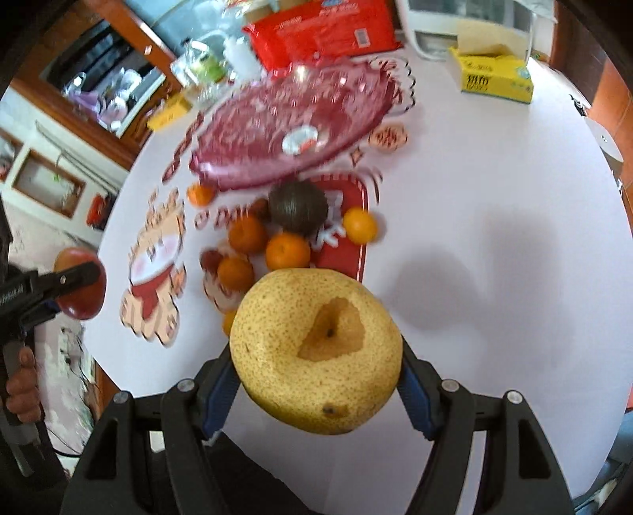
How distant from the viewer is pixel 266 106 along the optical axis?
1.076 feet

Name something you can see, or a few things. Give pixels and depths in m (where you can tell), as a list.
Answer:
- round white table (494, 258): 0.193 m
- yellow speckled pear (316, 349): 0.077 m
- apple (88, 298)

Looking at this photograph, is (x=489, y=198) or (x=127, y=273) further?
(x=127, y=273)

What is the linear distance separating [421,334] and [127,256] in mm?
551

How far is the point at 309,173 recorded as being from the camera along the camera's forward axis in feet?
0.95

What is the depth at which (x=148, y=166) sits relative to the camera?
48.9 cm

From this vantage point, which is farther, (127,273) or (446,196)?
(127,273)

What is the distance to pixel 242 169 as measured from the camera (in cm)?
29.0

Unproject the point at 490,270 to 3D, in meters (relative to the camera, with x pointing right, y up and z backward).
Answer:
(0.168, 0.002, -0.192)

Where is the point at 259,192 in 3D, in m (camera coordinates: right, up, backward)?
(-0.079, 0.108, -0.308)

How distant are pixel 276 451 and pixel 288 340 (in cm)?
22.3

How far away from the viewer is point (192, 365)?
0.27 m

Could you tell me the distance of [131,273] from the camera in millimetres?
378

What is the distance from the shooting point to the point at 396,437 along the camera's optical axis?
18.0cm

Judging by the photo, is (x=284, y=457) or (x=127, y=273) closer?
(x=284, y=457)

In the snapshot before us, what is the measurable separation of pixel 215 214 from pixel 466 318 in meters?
0.34

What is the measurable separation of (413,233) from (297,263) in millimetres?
120

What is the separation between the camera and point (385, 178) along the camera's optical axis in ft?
0.83
